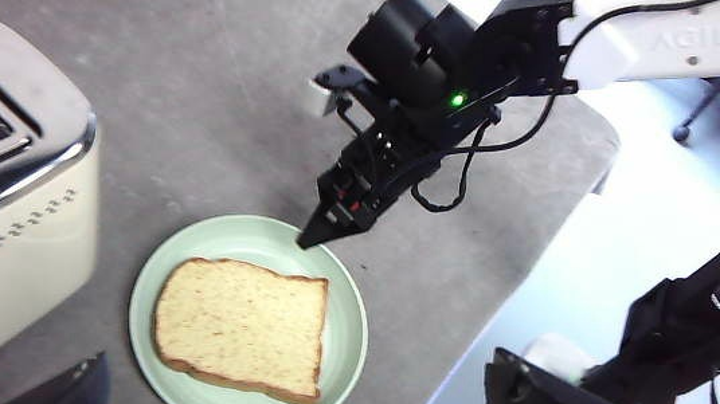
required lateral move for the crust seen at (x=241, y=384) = Left
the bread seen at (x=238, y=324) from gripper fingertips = 40.5 cm
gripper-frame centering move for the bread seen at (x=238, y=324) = Left: 5.4 cm, then down: 17.7 cm
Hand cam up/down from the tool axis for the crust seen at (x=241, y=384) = Down
